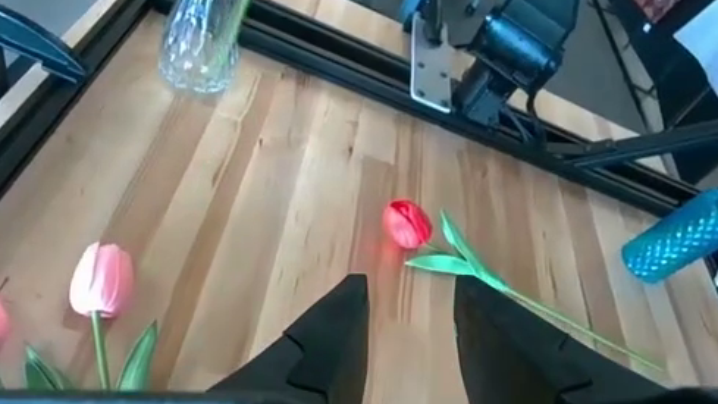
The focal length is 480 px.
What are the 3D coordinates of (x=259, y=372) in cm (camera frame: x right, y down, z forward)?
(-1.3, 2.2, 6.2)

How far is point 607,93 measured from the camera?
9.988 feet

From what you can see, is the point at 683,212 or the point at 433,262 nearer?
the point at 433,262

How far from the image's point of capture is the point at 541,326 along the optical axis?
77 millimetres

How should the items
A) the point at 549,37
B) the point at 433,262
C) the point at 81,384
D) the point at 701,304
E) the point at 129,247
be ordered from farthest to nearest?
the point at 701,304 → the point at 549,37 → the point at 433,262 → the point at 129,247 → the point at 81,384

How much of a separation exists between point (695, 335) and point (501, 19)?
404mm

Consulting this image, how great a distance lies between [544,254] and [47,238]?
1.435ft

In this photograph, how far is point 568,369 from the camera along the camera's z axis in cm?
6.3

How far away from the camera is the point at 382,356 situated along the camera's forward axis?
35.4 centimetres

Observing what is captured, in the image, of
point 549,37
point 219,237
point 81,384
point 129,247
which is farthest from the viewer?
point 549,37

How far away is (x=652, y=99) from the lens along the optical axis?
3.02 meters

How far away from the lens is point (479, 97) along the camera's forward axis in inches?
20.58

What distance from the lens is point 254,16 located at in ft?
1.74

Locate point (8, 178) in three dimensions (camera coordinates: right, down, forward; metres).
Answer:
(-0.234, -0.016, 0.322)

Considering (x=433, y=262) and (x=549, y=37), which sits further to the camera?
(x=549, y=37)

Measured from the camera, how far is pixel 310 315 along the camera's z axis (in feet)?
0.27

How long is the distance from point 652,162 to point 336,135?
522mm

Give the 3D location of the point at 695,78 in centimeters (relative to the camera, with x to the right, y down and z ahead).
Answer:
(194.0, -71.2, 268.2)

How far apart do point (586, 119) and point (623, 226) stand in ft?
0.67

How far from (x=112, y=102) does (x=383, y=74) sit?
291 mm

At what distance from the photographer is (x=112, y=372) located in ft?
0.93

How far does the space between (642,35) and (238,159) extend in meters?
3.67
